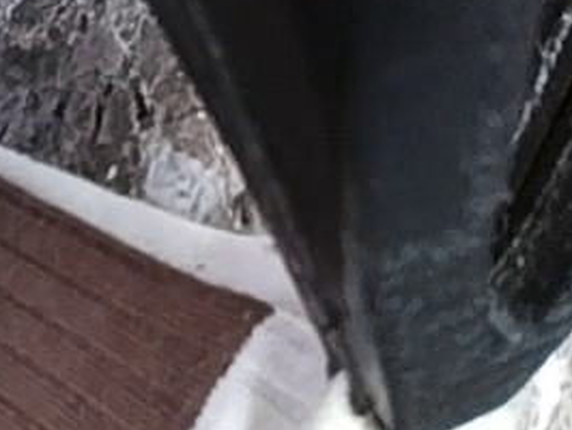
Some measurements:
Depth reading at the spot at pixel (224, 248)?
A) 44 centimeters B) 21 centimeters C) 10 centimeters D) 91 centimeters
C) 10 centimeters
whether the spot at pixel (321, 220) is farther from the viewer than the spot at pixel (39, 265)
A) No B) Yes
A) No
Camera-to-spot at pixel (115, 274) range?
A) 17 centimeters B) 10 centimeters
B) 10 centimeters
